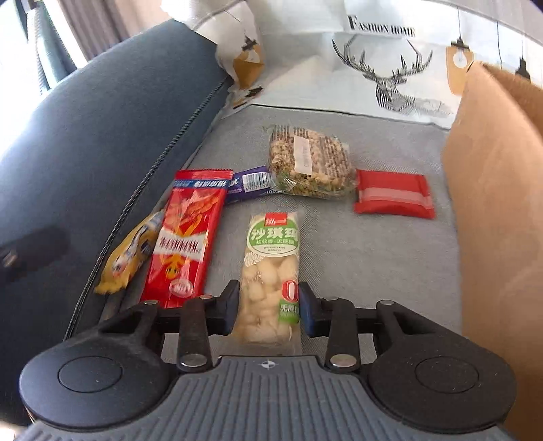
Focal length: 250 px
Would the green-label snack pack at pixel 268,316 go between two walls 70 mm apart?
yes

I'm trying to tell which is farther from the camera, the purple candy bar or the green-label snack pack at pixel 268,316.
the purple candy bar

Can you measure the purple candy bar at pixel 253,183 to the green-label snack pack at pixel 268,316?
approx. 140 mm

